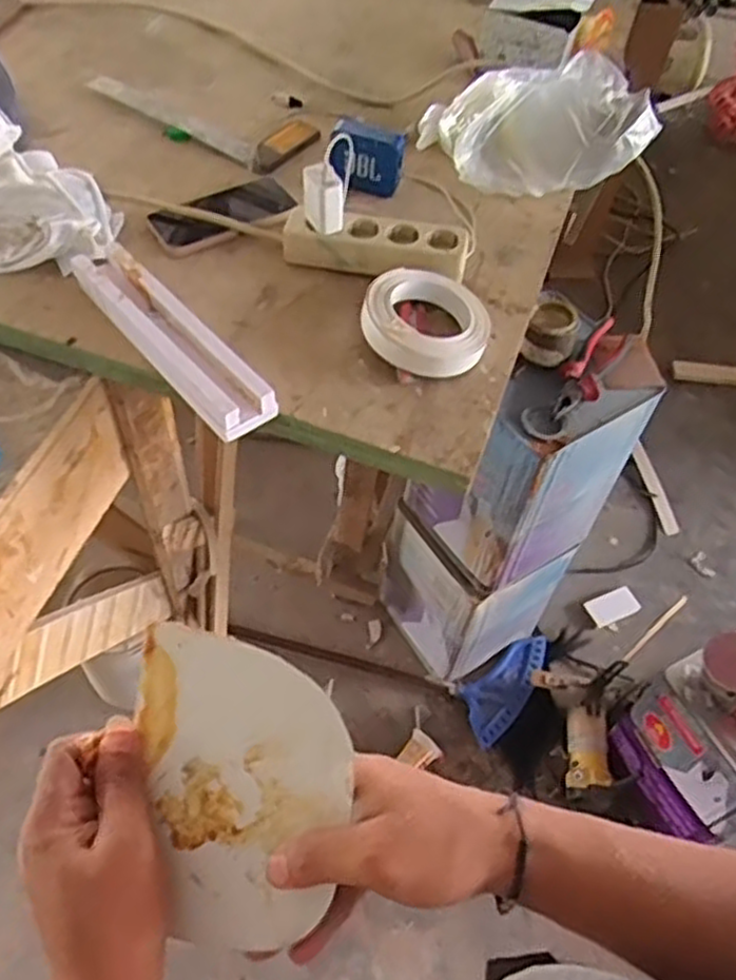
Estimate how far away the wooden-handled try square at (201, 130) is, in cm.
102.8
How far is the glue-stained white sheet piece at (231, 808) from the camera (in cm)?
37.6
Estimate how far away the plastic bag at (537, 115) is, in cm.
97.9
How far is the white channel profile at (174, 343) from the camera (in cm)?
75.8
